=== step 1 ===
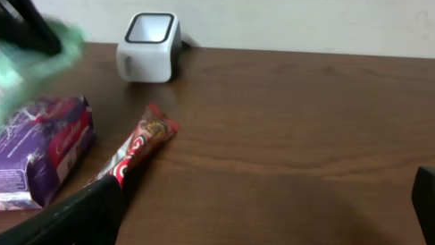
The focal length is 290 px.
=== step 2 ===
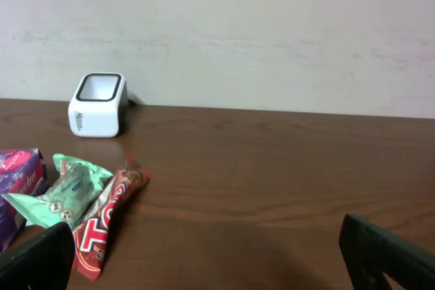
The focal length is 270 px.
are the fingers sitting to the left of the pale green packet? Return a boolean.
False
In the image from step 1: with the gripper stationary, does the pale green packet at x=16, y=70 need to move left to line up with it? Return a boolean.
False
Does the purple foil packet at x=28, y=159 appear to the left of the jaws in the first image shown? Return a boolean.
True
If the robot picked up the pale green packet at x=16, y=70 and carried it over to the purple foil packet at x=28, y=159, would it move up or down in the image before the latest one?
down
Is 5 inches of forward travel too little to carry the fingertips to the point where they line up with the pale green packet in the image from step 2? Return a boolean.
True
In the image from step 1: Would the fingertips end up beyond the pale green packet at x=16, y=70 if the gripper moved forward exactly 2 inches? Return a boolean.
False
